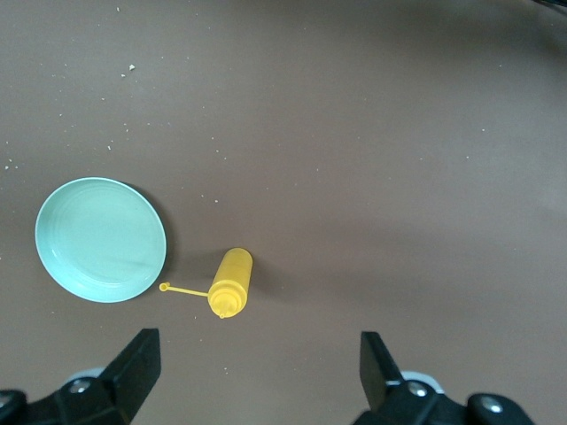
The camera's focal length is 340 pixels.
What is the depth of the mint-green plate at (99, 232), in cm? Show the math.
Physical size ~ 19.8 cm
Opposite edges: (53, 192), (147, 287)
Size in the image = sqrt((147 - 53)**2 + (287 - 192)**2) = 134 px
Distance from the camera = focal length * physical size / size in the image = 340 * 19.8 / 134 = 50.2 cm
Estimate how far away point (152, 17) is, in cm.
48.3
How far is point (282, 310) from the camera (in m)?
0.571
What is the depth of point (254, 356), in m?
0.588
